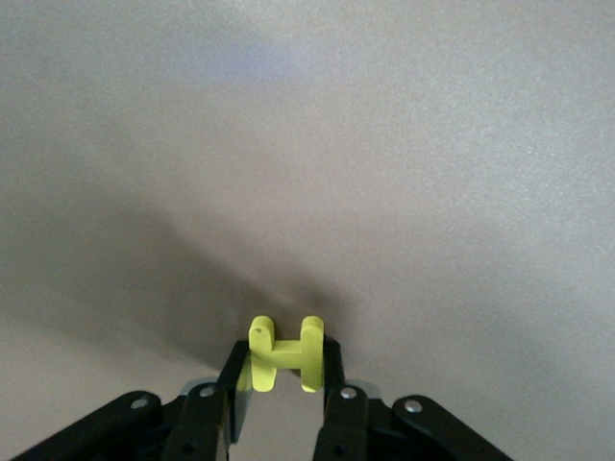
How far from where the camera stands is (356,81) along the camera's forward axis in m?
0.122

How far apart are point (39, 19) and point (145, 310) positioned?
10.7 centimetres

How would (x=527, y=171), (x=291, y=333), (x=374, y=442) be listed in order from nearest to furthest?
(x=374, y=442) < (x=527, y=171) < (x=291, y=333)

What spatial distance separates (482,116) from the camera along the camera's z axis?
125 millimetres

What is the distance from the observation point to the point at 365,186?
0.437 ft

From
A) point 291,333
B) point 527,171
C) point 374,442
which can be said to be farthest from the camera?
point 291,333

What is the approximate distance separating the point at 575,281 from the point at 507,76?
0.083 meters

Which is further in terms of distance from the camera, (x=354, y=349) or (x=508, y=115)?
(x=354, y=349)

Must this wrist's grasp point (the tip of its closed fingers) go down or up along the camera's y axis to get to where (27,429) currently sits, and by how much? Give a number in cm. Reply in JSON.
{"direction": "down", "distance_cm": 2.8}

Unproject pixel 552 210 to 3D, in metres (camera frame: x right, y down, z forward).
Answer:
(0.088, -0.009, 0.134)

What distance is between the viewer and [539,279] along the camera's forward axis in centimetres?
14.3

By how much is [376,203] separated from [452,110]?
0.130ft

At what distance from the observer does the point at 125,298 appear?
0.490 feet

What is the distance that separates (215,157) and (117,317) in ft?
0.261

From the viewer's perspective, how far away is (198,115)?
0.415 feet

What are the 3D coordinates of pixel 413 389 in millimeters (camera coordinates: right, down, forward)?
(45, 67, 161)

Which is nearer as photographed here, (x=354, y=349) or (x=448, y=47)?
(x=448, y=47)

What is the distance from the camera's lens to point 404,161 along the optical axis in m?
0.130

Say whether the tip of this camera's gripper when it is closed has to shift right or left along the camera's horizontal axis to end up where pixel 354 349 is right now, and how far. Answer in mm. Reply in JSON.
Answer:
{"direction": "right", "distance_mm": 28}

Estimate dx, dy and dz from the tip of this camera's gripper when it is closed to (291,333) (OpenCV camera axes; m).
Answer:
(0.003, -0.022, -0.011)

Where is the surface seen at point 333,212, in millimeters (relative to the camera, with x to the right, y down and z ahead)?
(9, -8, 136)

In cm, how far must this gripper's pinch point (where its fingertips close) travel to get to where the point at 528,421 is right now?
11.0

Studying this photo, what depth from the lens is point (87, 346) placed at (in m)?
0.157

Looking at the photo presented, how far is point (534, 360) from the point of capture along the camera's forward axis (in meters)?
0.155

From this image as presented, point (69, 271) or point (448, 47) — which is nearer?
point (448, 47)

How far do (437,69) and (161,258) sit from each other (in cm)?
11.9

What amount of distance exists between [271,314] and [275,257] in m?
0.025
